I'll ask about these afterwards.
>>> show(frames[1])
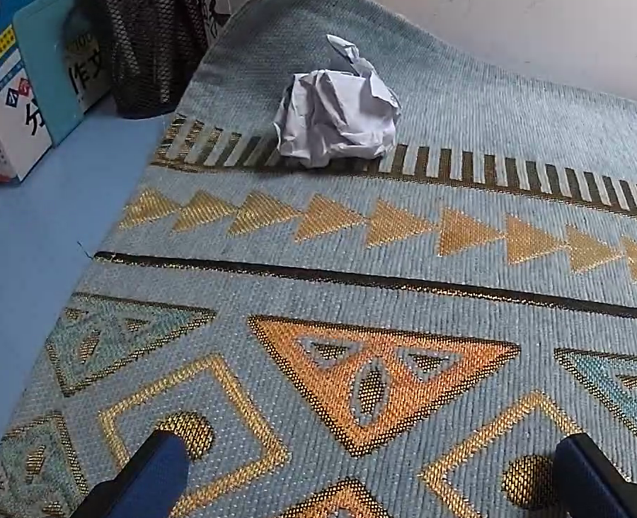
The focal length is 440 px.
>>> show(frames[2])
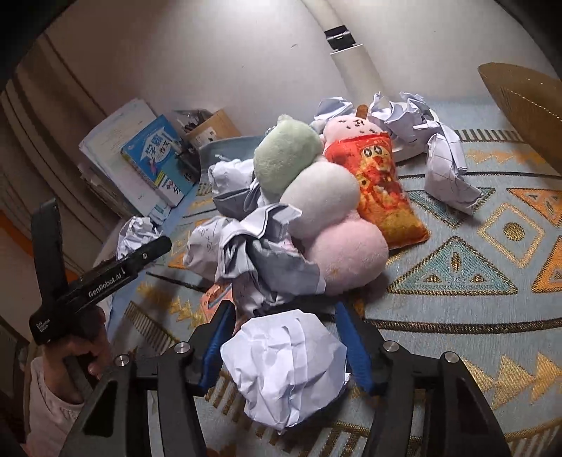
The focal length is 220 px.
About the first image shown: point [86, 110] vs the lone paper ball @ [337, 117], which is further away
point [86, 110]
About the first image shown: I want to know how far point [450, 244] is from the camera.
0.151m
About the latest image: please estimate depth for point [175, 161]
0.456m
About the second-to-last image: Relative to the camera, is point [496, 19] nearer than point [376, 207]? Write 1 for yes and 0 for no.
0
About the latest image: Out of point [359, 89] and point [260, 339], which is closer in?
point [260, 339]
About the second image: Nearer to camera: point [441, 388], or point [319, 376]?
point [441, 388]
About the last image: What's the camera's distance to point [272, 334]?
0.079m
